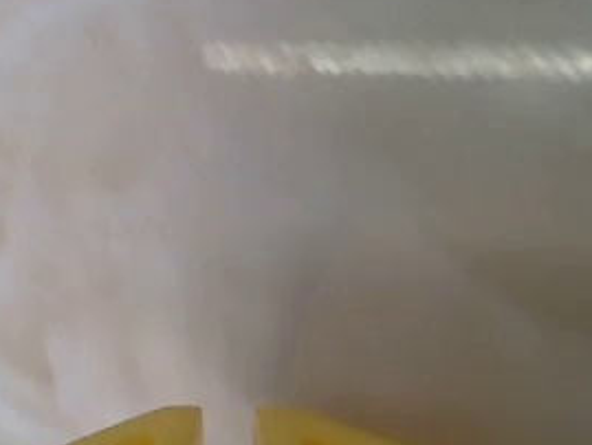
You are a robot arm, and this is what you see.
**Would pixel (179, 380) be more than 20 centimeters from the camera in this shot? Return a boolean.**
False

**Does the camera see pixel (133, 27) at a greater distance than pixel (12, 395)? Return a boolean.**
False

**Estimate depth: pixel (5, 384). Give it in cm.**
Estimated at 12.7 centimeters.

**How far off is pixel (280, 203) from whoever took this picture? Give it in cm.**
It's roughly 9.6 centimeters from the lens.

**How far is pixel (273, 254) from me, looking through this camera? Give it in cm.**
9.8 centimeters from the camera.

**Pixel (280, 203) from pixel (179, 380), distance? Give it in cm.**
Around 2.9 centimeters, point to point.

